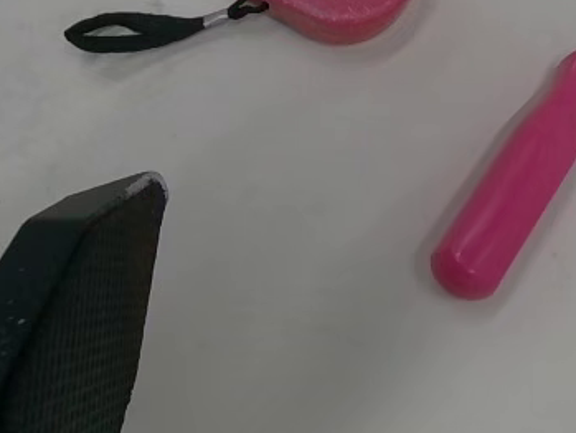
Could you estimate how far point (73, 204) is from the camera? I need it in millimetres. -> About 84 mm.
What distance is there between point (289, 161) and point (73, 204)? I need it in millimetres. -> ~123 mm
What's the camera's distance to point (454, 55)? I need it in millimetres. -> Maybe 208 mm.
need distance point (118, 70) to point (61, 15)
I need it in millimetres. -> Best guess: 26 mm.
From point (372, 128), how far is point (454, 55)? I need it in millimetres. -> roughly 38 mm
From this vantage point, how far off is point (289, 161)? I need it in millimetres. -> Somewhere near 203 mm.
distance from camera to point (492, 235)? I need it in millimetres. -> About 183 mm from the camera.
